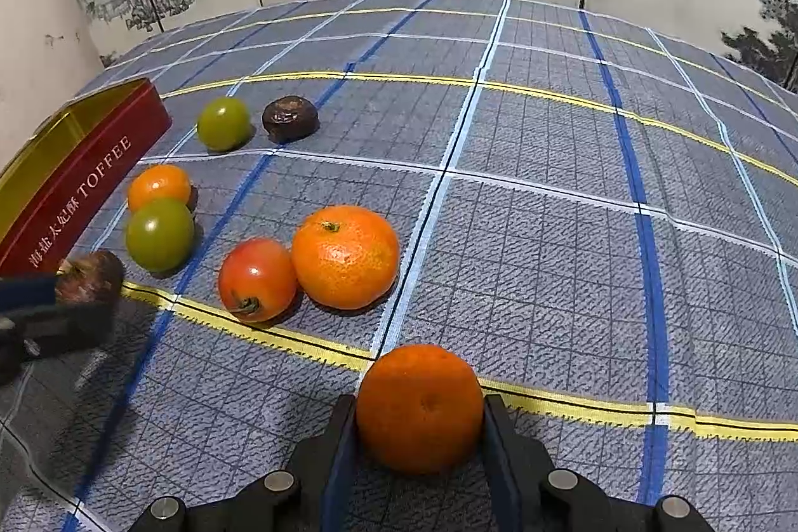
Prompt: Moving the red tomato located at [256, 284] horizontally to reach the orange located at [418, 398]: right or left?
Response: Right

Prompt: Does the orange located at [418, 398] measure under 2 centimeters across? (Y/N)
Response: N

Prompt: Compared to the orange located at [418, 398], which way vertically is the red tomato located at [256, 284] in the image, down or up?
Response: Up

